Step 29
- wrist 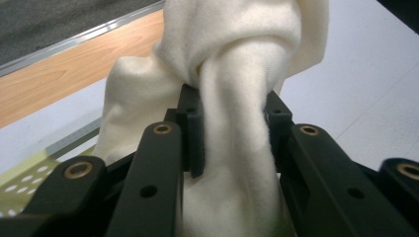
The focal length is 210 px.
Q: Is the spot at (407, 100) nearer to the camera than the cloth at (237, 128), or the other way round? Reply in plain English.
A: The cloth at (237, 128) is closest.
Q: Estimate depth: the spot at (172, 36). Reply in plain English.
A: The depth is 4.2 in.
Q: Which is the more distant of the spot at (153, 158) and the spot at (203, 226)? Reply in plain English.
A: I'd go with the spot at (203, 226).
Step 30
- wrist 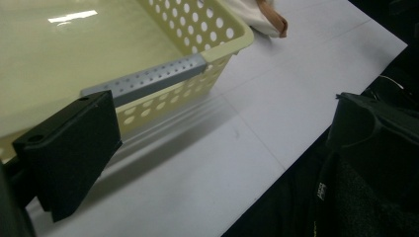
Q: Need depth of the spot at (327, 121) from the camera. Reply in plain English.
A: Approximately 11.0 in.
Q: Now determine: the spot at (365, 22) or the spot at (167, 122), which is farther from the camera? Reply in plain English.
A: The spot at (365, 22) lies farther out.
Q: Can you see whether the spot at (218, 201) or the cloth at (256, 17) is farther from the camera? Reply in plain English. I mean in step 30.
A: My answer is the cloth at (256, 17).
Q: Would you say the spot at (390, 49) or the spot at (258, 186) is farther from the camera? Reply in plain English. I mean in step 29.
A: The farther one is the spot at (390, 49).
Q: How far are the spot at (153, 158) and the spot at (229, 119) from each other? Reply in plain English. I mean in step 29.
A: Close to 1.5 in.
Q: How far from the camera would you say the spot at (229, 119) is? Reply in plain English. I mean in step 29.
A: It's roughly 3.6 in from the lens.
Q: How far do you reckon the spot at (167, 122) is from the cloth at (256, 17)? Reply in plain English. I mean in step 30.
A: Looks like 8.4 in.
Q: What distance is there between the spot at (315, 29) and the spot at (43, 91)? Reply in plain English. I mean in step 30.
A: Approximately 17.6 in.
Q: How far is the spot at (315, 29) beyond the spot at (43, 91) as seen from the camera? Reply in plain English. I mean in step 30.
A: Roughly 9.1 in farther from the camera.
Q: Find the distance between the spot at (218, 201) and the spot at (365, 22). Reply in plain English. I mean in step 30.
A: Roughly 23.2 in.
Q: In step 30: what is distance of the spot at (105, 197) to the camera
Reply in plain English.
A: Looks like 6.2 in.
